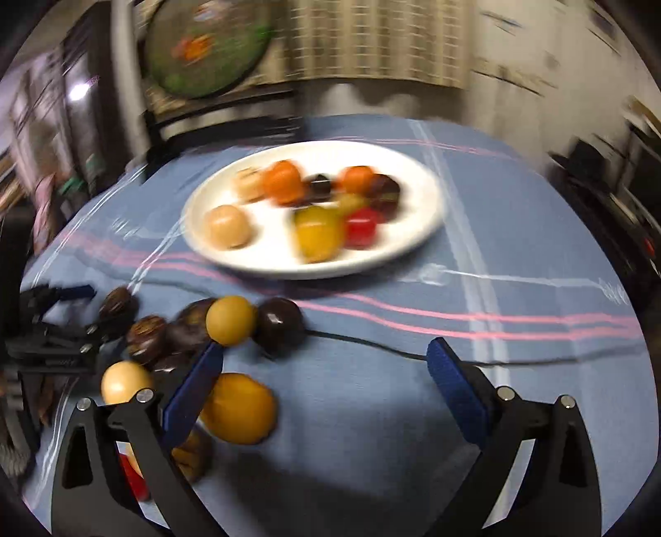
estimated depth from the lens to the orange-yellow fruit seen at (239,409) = 10.2 cm
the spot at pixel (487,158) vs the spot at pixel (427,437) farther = the spot at pixel (487,158)
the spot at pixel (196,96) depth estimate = 36.1 cm
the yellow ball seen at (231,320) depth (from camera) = 11.9 cm
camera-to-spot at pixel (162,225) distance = 26.8 cm
